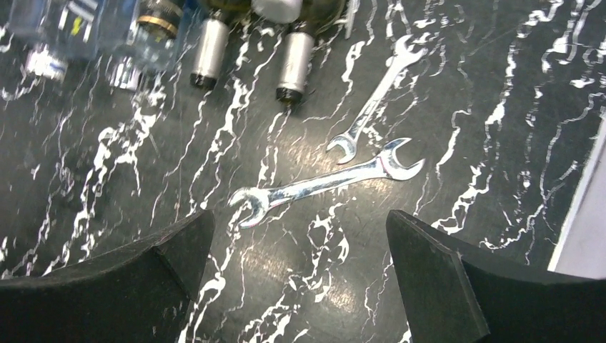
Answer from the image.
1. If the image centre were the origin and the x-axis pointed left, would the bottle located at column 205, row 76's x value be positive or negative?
positive
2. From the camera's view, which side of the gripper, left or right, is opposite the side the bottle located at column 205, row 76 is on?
right
